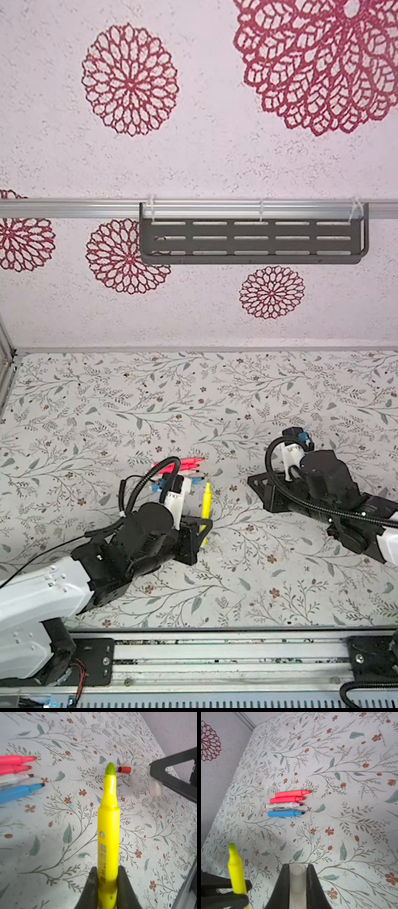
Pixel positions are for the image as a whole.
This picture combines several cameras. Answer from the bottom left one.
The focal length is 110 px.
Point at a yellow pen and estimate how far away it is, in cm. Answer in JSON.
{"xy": [108, 823], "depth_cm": 6.8}
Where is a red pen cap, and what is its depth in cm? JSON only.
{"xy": [124, 769], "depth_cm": 31.0}
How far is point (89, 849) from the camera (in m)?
0.188
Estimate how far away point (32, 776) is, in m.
0.180
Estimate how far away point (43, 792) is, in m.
0.185
